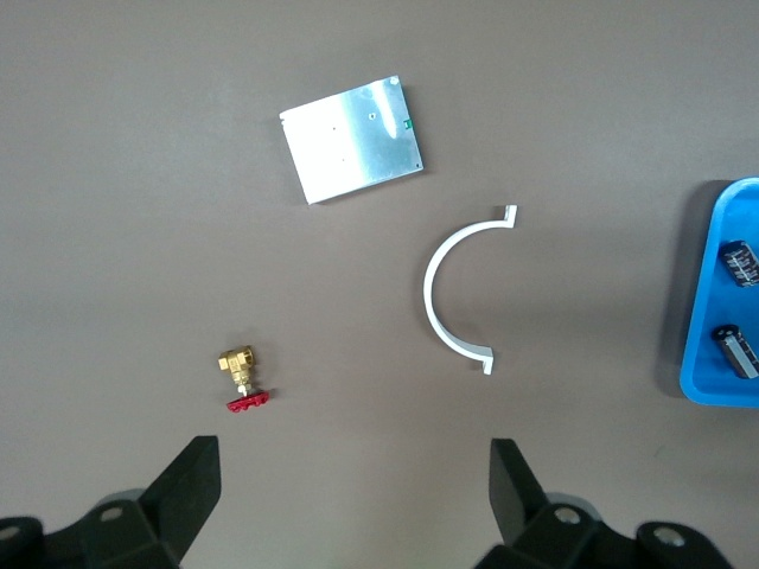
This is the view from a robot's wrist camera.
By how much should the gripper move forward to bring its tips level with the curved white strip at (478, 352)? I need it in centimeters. 37.9
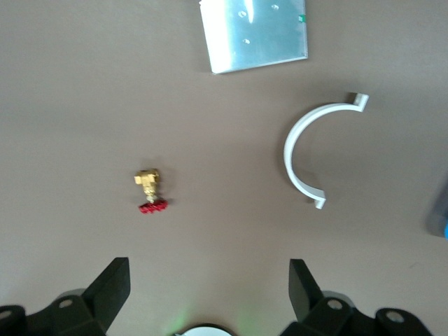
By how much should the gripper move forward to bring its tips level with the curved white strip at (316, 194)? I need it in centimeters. 30.4
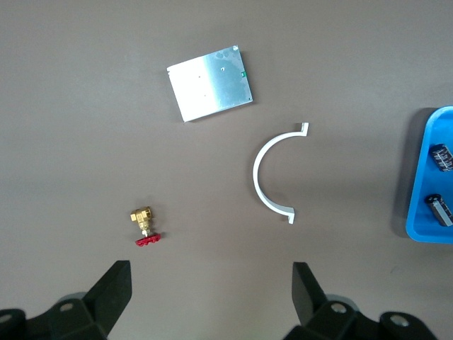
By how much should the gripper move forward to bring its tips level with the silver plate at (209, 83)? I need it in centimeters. 33.7
